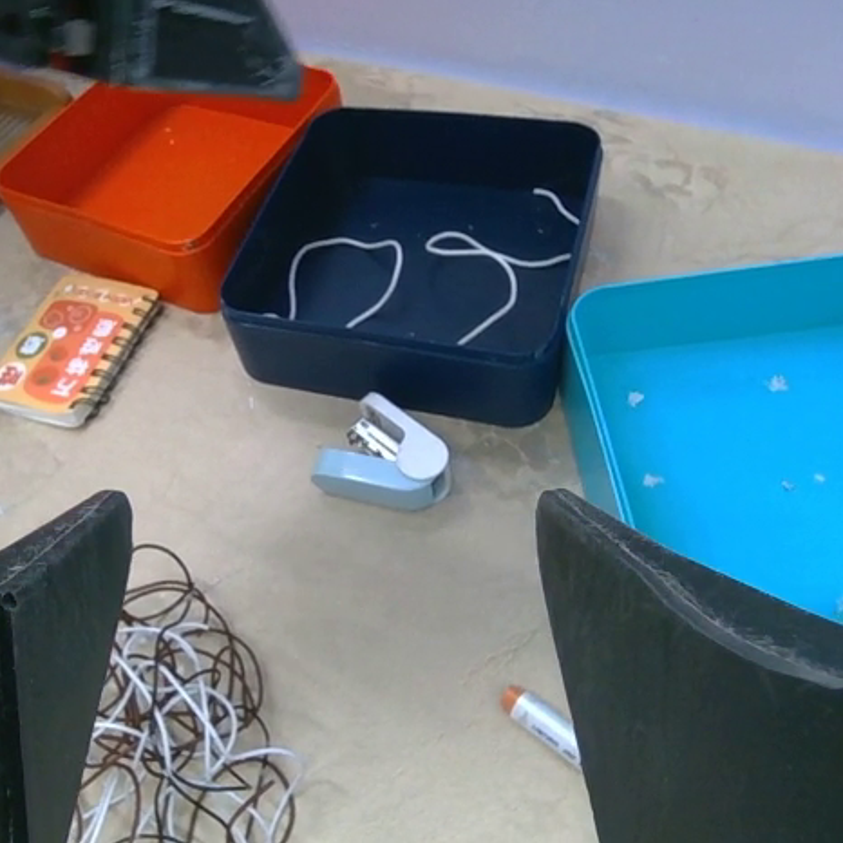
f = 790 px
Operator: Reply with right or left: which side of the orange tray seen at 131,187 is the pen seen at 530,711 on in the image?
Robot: right
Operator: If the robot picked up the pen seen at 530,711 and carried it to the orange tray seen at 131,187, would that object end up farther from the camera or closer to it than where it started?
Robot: farther
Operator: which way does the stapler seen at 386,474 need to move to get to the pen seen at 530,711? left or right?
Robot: right
